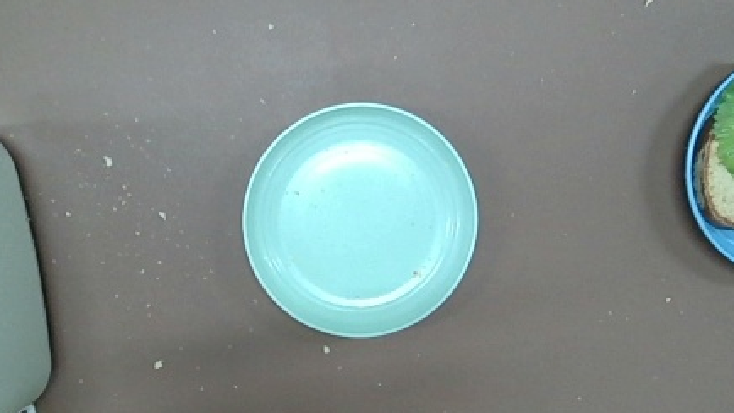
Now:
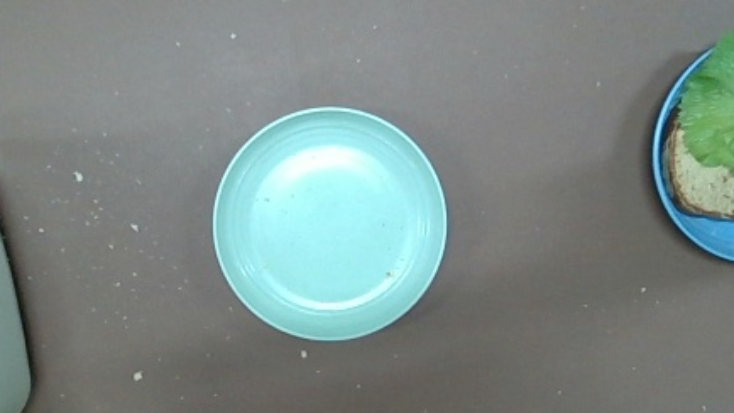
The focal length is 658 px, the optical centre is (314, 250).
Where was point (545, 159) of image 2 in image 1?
[577, 165]
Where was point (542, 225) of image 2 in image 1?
[570, 231]
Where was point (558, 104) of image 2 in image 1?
[593, 110]
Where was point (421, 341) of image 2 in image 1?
[445, 341]
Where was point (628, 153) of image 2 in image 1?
[660, 162]
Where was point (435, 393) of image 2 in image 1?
[455, 394]
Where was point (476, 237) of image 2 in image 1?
[504, 240]
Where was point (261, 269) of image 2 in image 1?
[288, 263]
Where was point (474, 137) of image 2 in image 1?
[507, 140]
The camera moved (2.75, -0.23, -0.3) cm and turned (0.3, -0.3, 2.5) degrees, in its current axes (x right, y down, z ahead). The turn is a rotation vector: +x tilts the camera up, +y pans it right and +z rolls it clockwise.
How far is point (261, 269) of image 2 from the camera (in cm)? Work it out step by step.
In image 1: (288, 263)
Lens distortion: small
Without the rotation = (288, 263) rotated by (-0.3, 0.3, -2.5) degrees = (292, 267)
Disparity in x = 292 − 261 = 31 px
Pixels from centre = 292 − 314 = -22 px
Depth = (focal length × move right − pixels from centre × move ahead) / disparity = (658 × 2.75 − (-22) × (-0.3)) / 31 = (1809.5 − 6.6) / 31 = 1802.9 / 31 = 58.2 cm
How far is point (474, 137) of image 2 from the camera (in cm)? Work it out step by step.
In image 1: (507, 140)
Lens distortion: small
Without the rotation = (507, 140) rotated by (-0.3, 0.3, -2.5) degrees = (506, 135)
Disparity in x = 506 − 474 = 32 px
Pixels from centre = 506 − 314 = 192 px
Depth = (focal length × move right − pixels from centre × move ahead) / disparity = (658 × 2.75 − 192 × (-0.3)) / 32 = (1809.5 − (-57.6)) / 32 = 1867.1 / 32 = 58.3 cm
